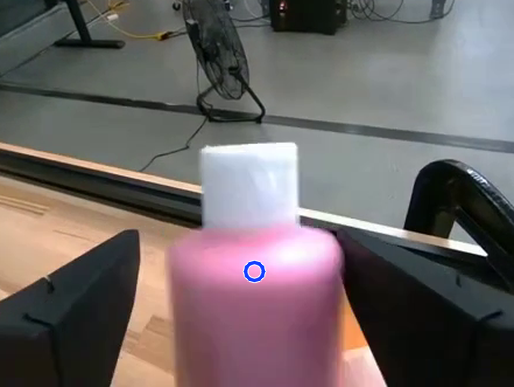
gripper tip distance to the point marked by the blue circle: 3 cm
